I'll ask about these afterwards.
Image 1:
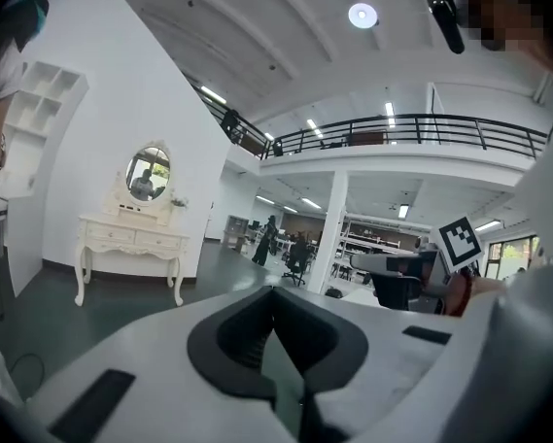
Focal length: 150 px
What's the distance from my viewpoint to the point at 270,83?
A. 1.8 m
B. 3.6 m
B
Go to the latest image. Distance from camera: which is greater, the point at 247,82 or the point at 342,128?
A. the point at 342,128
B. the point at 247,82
B
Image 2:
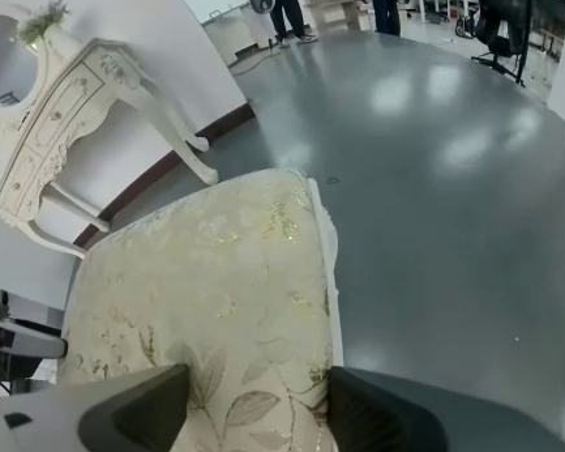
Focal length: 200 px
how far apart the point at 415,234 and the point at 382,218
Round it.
0.1 m
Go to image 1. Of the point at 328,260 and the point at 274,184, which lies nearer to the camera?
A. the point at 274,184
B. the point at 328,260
B
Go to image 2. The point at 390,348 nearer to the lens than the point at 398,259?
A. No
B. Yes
B
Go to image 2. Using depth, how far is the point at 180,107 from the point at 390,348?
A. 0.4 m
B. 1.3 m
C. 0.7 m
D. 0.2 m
B
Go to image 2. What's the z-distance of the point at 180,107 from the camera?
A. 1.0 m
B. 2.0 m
A
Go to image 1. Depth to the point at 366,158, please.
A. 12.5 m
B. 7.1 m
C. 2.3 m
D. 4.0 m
C
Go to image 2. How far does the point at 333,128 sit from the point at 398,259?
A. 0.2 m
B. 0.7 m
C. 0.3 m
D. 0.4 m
B
